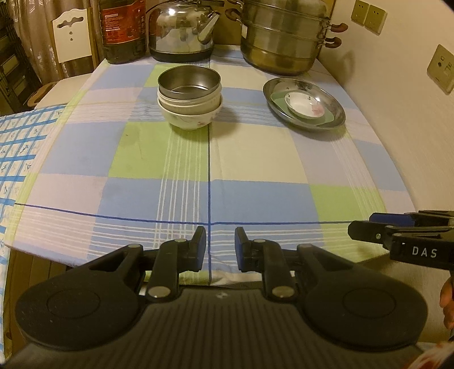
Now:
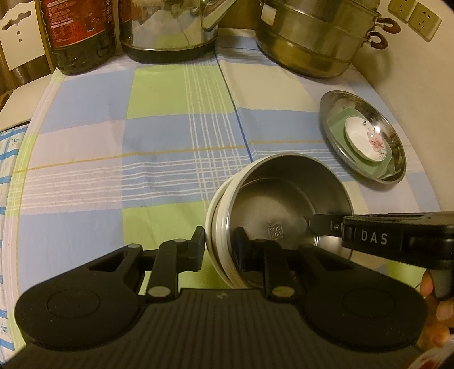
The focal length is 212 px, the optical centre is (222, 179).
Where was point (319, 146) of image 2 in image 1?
[261, 107]
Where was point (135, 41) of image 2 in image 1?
[157, 47]
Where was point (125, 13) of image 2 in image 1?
[152, 29]
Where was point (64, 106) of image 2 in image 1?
[107, 79]
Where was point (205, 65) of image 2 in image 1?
[201, 65]
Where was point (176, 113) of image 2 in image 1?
hidden
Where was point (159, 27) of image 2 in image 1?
[172, 40]
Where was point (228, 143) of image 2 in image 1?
hidden
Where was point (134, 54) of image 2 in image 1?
[156, 56]
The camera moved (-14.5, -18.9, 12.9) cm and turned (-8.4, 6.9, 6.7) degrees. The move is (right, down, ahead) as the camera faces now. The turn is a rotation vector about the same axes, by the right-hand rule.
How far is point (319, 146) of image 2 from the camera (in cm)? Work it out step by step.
In image 1: (261, 107)
Lens distortion: too large to triangulate
Depth by eye ≈ 31.9 cm
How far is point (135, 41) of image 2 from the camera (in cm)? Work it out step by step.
In image 1: (157, 47)
Lens distortion: too large to triangulate
Depth by eye ≈ 33.0 cm
